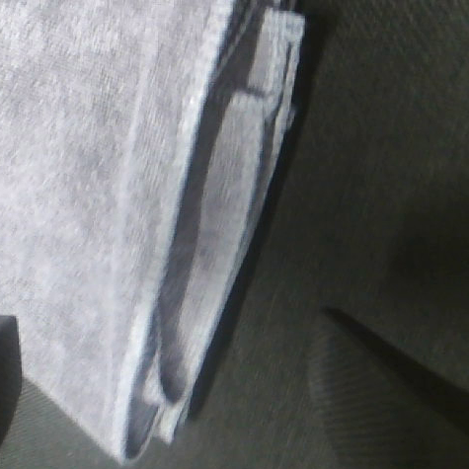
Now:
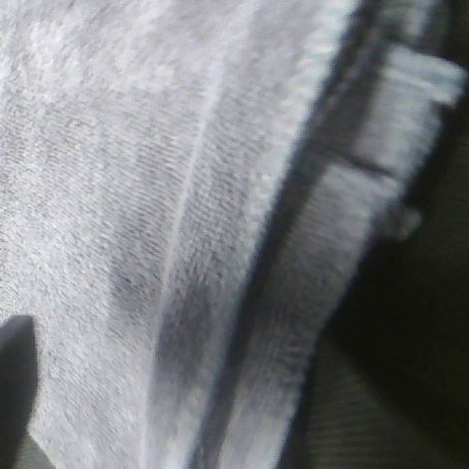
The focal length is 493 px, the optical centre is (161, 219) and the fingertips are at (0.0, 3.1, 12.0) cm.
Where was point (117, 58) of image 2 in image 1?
[73, 28]
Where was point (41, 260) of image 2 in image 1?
[11, 201]
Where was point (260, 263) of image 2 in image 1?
[193, 162]
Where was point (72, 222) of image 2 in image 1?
[38, 164]
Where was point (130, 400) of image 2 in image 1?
[93, 300]
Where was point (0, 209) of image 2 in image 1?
out of view
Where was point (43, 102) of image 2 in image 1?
[10, 68]
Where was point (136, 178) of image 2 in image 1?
[91, 121]
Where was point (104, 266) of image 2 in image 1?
[67, 196]
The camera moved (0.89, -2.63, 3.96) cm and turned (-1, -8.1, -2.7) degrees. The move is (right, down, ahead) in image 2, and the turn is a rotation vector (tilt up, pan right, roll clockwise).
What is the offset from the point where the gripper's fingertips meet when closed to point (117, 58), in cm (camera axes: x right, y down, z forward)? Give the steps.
Same point in image 1: (73, 28)
Lens distortion: small
Without the rotation = (73, 28) rotated by (1, 8.1, 2.7) degrees = (152, 18)
Parallax in y = 18 - 58 = -40 px
Pixels from centre = 18 - 219 = -201 px
Depth = (focal length · move down - pixels from centre · move ahead) / parallax = (493 · (-2.63) - (-201) · 3.96) / (-40) = (-1296.59 - (-795.96)) / (-40) = -500.63 / (-40) = 12.5 cm
Right of the camera = (x - centre x) · depth / focal length = (117 - 161) · 12.5 / 493 = -1.1 cm
Down from the camera = (y - centre y) · depth / focal length = (58 - 219) · 12.5 / 493 = -4.1 cm
From the fingertips = (right, down, depth) - fingertips = (-1.1, -4.1, 12.5) - (0.0, 3.1, 12.0) = (-1.1, -7.2, 0.5) cm
Between the fingers? no
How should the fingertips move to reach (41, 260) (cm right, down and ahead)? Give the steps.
Same point in image 1: (11, 201)
Lens distortion: small
Without the rotation = (11, 201) rotated by (1, 8.1, 2.7) degrees = (86, 188)
Parallax in y = 188 - 260 = -72 px
Pixels from centre = 188 - 219 = -31 px
Depth = (focal length · move down - pixels from centre · move ahead) / parallax = (493 · (-2.63) - (-31) · 3.96) / (-72) = (-1296.59 - (-122.76)) / (-72) = -1173.83 / (-72) = 16.3 cm
Right of the camera = (x - centre x) · depth / focal length = (41 - 161) · 16.3 / 493 = -4.0 cm
Down from the camera = (y - centre y) · depth / focal length = (260 - 219) · 16.3 / 493 = 1.4 cm
From the fingertips = (right, down, depth) - fingertips = (-4.0, 1.4, 16.3) - (0.0, 3.1, 12.0) = (-4.0, -1.7, 4.3) cm
Between the fingers? no
